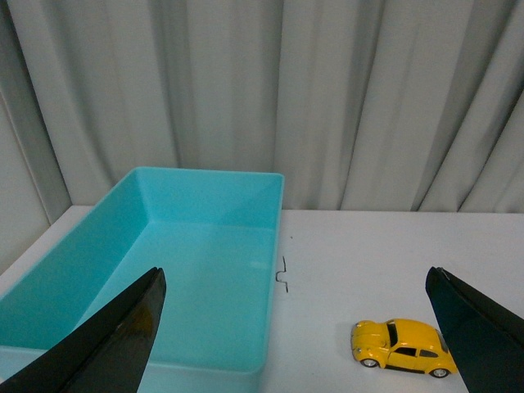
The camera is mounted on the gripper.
the teal bin located at (205, 170) lateral side relative to the gripper	Left
fingers-to-yellow beetle toy located at (404, 347) vertical offset, tool frame	21.8 cm down
the yellow beetle toy located at (404, 347) ahead of fingertips along the approach axis	12.9 cm
the yellow beetle toy located at (404, 347) left or right of hand	Right
end effector approach distance the teal bin located at (205, 170)	38.6 cm
